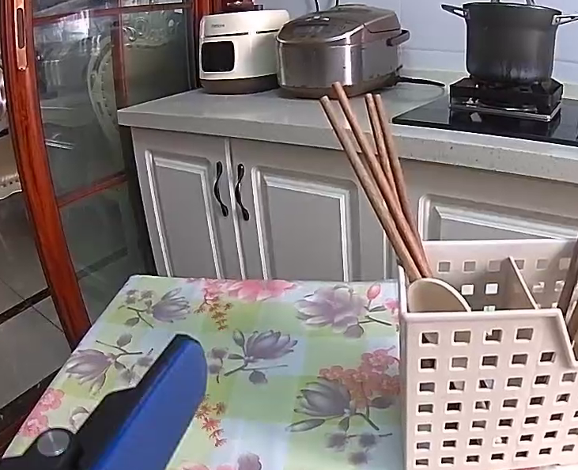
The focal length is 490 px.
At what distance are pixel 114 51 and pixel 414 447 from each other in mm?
1415

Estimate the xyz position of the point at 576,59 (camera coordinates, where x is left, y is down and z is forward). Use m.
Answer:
(-0.716, -0.450, 1.027)

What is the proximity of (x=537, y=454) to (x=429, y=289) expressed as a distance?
0.151 meters

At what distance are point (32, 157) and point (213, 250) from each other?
559mm

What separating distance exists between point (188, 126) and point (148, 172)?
0.254 metres

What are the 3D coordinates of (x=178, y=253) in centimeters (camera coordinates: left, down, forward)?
(31.1, 5.3, 134.2)

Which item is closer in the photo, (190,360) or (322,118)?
(190,360)

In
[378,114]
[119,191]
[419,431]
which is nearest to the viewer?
[419,431]

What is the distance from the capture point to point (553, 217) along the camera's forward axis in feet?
2.276

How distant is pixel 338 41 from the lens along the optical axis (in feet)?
3.394

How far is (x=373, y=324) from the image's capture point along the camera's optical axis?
47.7 centimetres

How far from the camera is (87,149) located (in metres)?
1.374

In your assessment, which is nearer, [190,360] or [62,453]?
[62,453]

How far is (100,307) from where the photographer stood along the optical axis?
5.004 ft

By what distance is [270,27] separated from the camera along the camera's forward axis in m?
1.212

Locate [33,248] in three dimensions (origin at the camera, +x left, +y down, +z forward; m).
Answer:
(1.459, 0.093, 2.490)

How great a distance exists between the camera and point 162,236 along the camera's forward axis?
1355 millimetres

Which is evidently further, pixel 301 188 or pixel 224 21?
pixel 224 21

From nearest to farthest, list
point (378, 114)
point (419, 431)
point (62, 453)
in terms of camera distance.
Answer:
point (62, 453) → point (419, 431) → point (378, 114)

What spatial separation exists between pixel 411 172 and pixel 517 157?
195 millimetres

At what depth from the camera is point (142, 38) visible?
143.3cm

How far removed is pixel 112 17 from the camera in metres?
1.310

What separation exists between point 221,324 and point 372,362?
16.4cm
